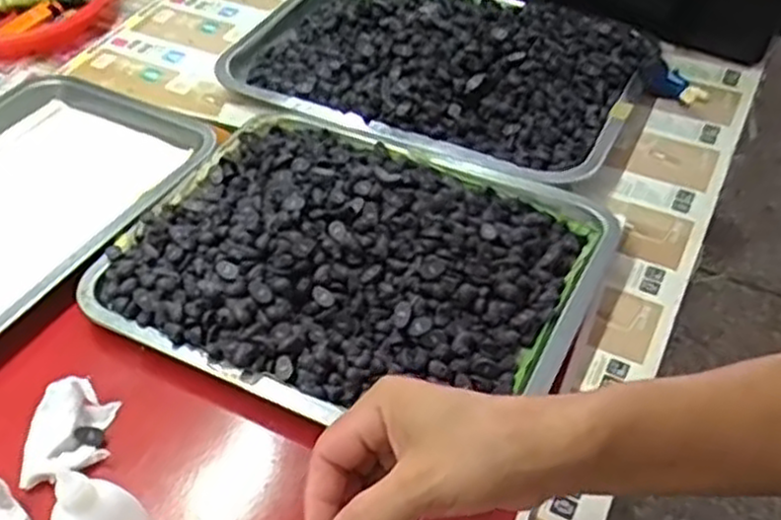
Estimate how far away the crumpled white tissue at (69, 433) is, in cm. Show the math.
Opposite edges: (78, 376), (52, 482)
Actual span: about 6.4 cm
Apparent span = sqrt((78 - 52)^2 + (482 - 376)^2) = 109 px
Focal length: about 770 px
Distance = focal length * actual span / apparent span = 770 * 6.4 / 109 = 45.2 cm
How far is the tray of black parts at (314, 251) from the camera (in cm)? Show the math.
Opposite edges: (115, 241), (563, 364)
Actual span: about 32.2 cm
Apparent span = sqrt((563 - 115)^2 + (364 - 241)^2) = 465 px
Distance = focal length * actual span / apparent span = 770 * 32.2 / 465 = 53.3 cm
